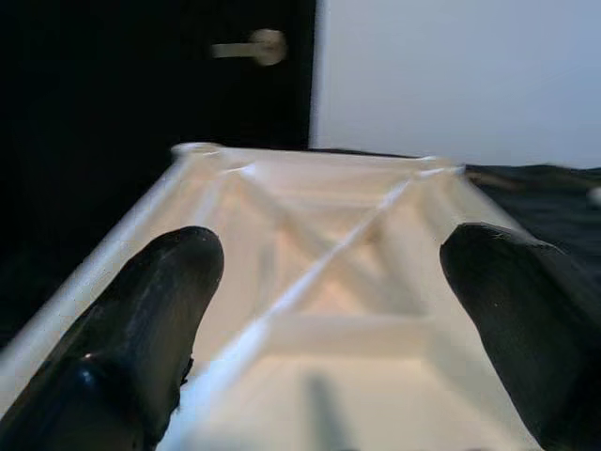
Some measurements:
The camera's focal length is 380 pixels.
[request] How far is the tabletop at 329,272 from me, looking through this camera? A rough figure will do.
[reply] Roughly 31 centimetres.
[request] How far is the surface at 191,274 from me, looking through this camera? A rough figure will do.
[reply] Roughly 8 centimetres.
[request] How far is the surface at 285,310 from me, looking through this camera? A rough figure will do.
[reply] Roughly 27 centimetres.
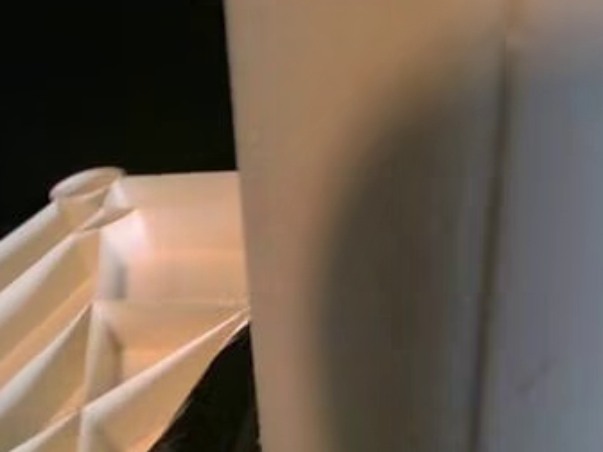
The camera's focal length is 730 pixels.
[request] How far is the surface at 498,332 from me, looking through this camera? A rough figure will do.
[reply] Roughly 5 centimetres.
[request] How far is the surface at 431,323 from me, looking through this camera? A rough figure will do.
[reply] Roughly 5 centimetres.
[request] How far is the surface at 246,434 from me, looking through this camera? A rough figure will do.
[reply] Roughly 7 centimetres.
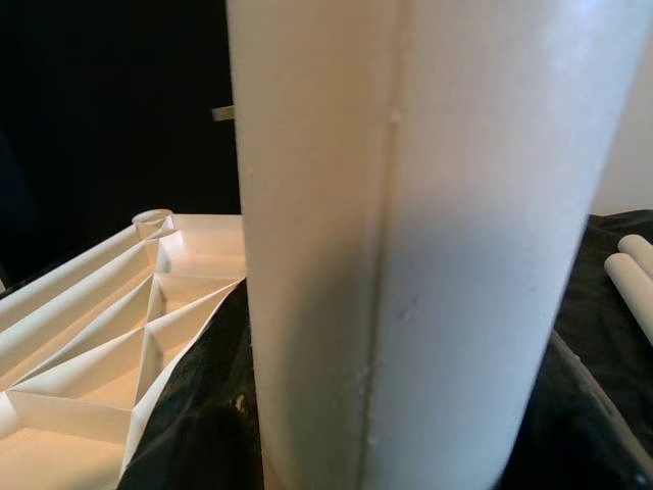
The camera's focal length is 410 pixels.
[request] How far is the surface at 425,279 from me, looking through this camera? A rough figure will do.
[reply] Roughly 5 centimetres.
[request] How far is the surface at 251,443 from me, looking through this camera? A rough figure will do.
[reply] Roughly 6 centimetres.
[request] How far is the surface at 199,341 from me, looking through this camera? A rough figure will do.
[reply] Roughly 7 centimetres.
